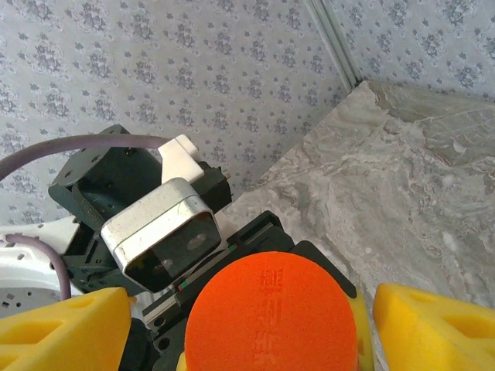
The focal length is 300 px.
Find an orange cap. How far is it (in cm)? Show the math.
Position in the image: (272, 312)
Opposite edges: (192, 311), (351, 311)
Apparent span = 351 - 192 = 159 px
True span ≈ 4.6 cm
Depth = focal length * true span / apparent span = 300 * 4.6 / 159 = 8.7 cm
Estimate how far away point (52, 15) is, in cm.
54.2
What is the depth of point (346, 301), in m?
0.084
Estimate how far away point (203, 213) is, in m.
0.122
